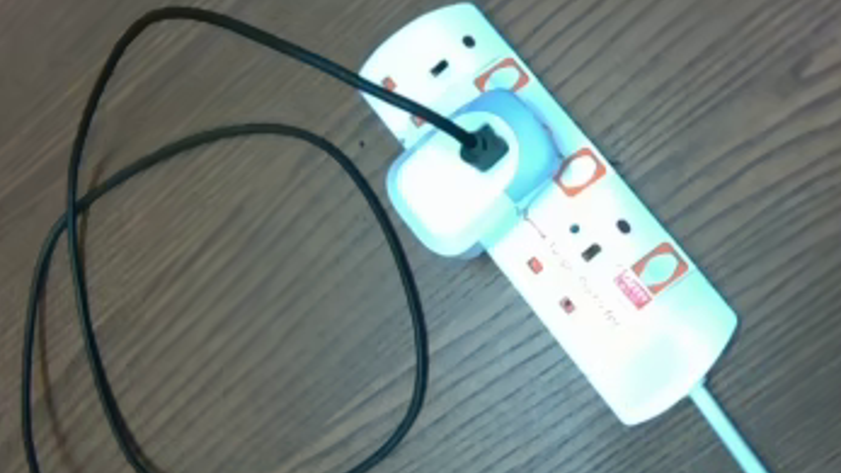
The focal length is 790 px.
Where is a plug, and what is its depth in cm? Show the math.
Pixel: (464, 187)
Endpoints: (410, 225), (543, 124)
Apparent size = √((543 - 410)² + (225 - 124)²) = 167 px
Physical size ≈ 6.7 cm
Distance = focal length × physical size / apparent size = 790 × 6.7 / 167 = 31.7 cm
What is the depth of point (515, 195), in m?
0.316
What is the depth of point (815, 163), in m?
0.336
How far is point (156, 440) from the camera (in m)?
0.421
